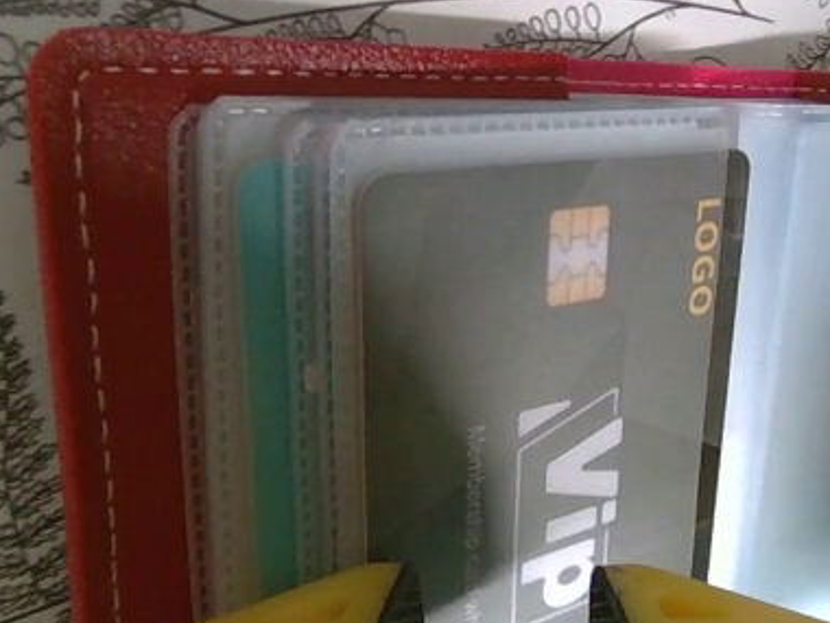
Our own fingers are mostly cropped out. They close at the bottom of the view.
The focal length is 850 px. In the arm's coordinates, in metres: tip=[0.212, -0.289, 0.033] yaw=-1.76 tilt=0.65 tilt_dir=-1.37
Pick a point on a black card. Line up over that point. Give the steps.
Black card: pixel (544, 344)
Spot straight below the gripper: (474, 574)
Error right in the picture ~ 0.009 m
Error up in the picture ~ 0.027 m
Picture right, in the arm's axes = (cos(yaw), sin(yaw)) = (cos(-1.76), sin(-1.76)) = (-0.188, -0.982)
Picture up, in the arm's axes = (-sin(yaw), cos(yaw)) = (0.982, -0.188)
Move = error right * picture right + error up * picture up = 0.009 * (-0.188, -0.982) + 0.027 * (0.982, -0.188) = (0.025, -0.014) m
New position = tip + move = (0.212, -0.289) + (0.025, -0.014) = (0.237, -0.303) m
Distance to move = sqrt(0.025**2 + (-0.014)**2) = 0.029 m
Already lined up (within 0.02 m)? 0.029 >= 0.02, so no
